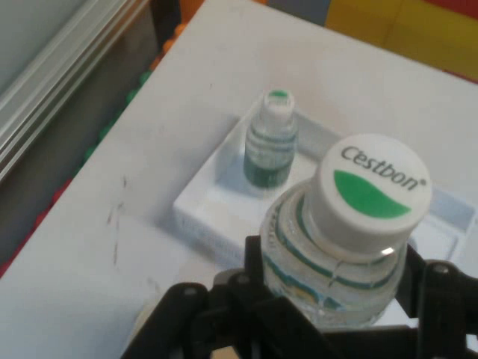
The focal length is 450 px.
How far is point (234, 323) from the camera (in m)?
0.129
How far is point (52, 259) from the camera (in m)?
0.567
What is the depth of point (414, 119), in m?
0.683
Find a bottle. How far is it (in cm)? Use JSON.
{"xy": [271, 137], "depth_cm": 49.0}
